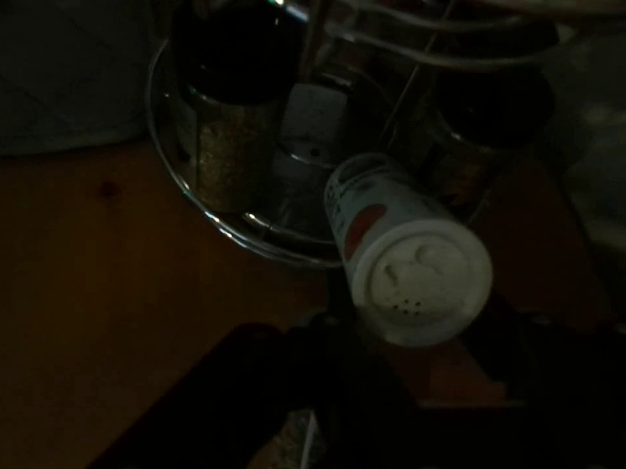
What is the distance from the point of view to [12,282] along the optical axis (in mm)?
212

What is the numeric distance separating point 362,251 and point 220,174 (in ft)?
0.271

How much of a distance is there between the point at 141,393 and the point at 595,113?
1.029ft

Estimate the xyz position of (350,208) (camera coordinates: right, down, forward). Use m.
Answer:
(0.013, -0.009, 0.160)

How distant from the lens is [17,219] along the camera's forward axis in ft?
0.743

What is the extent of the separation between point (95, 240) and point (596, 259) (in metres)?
0.294

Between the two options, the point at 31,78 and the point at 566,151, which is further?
the point at 566,151

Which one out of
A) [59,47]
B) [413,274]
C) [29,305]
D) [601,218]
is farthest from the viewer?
[601,218]

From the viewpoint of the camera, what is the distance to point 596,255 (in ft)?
0.994

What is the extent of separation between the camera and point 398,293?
13.8 centimetres

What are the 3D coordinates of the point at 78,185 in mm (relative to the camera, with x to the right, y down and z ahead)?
(-117, -25, 241)

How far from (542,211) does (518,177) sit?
0.028 m

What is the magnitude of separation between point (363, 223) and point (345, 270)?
15 millimetres

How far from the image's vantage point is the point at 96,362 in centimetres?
20.5

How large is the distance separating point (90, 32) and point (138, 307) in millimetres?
169

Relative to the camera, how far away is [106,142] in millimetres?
250

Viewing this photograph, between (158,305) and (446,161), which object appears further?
(158,305)

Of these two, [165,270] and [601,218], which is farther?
[601,218]

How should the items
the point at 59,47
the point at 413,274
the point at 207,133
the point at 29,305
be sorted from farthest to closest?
the point at 59,47, the point at 29,305, the point at 207,133, the point at 413,274

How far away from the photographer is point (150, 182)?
0.252 meters

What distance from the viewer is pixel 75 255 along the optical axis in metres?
0.225

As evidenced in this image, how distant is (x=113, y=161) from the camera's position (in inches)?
9.91

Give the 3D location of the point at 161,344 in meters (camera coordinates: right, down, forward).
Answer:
(-0.068, 0.049, 0.214)
